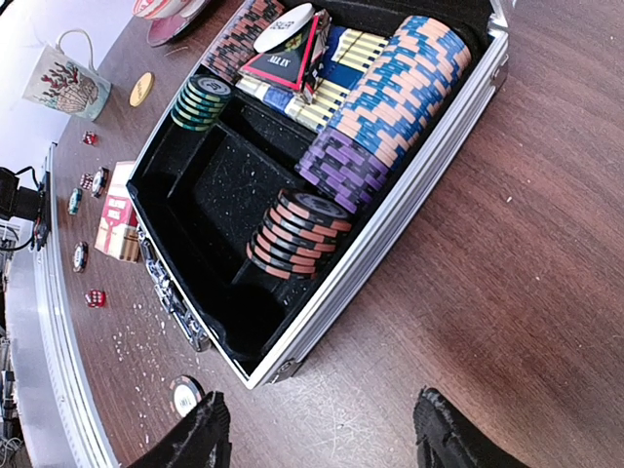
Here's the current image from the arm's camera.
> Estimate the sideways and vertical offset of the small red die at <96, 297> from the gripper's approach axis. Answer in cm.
left: 23.7 cm, down: 9.5 cm
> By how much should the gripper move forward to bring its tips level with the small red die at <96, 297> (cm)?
about 17.7 cm
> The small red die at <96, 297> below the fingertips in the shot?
no
